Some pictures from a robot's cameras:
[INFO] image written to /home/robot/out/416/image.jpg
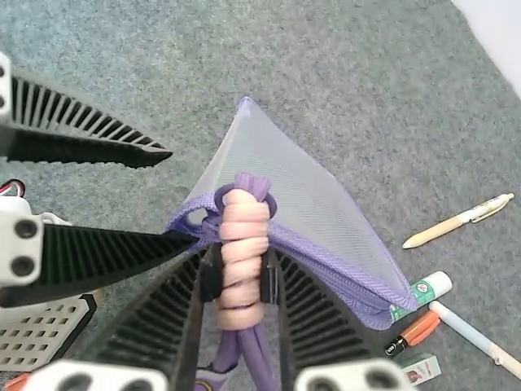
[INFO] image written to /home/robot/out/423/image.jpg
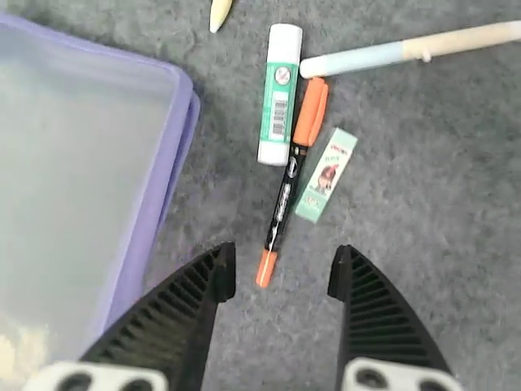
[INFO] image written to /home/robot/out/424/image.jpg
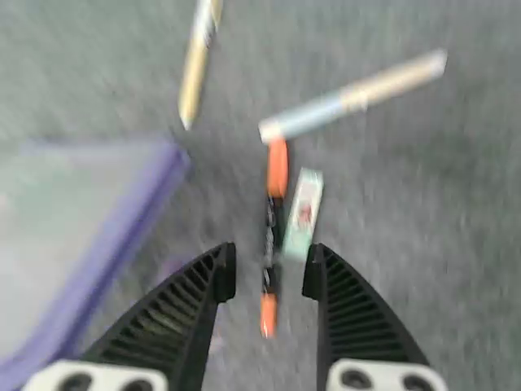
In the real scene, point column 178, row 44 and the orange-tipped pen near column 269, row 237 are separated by 6.6 inches, point to point.
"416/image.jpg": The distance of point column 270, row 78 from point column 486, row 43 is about 11.0 inches.
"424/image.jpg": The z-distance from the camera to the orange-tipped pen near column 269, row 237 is 10.3 inches.
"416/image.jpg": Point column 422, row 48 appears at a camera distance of 17.2 inches.
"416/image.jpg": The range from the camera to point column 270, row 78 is 15.3 inches.
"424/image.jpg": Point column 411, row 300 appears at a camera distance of 10.0 inches.
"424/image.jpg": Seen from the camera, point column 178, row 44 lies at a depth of 11.4 inches.
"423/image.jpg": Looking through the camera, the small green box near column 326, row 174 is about 9.1 inches away.
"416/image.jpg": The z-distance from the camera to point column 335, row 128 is 15.1 inches.
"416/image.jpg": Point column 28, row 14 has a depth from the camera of 14.3 inches.
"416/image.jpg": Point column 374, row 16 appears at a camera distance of 17.3 inches.
